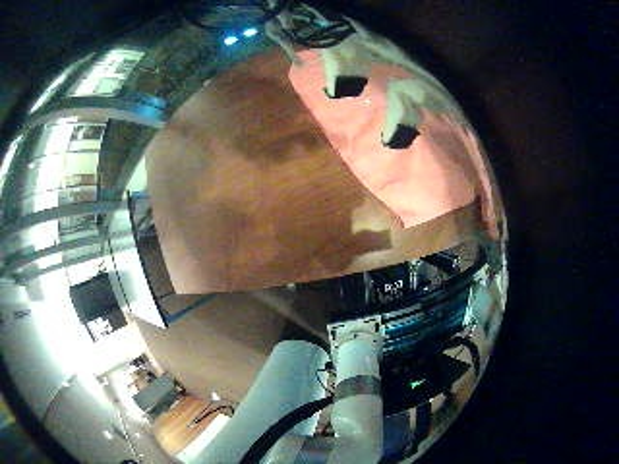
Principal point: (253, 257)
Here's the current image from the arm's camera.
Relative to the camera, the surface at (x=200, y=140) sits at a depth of 29.5 cm.
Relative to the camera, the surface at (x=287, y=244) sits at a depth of 26.1 cm.
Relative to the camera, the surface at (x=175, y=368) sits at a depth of 313.7 cm.
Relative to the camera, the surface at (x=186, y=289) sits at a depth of 44.3 cm.
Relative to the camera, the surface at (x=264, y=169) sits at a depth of 24.6 cm.
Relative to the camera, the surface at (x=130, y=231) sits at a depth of 63.3 cm.
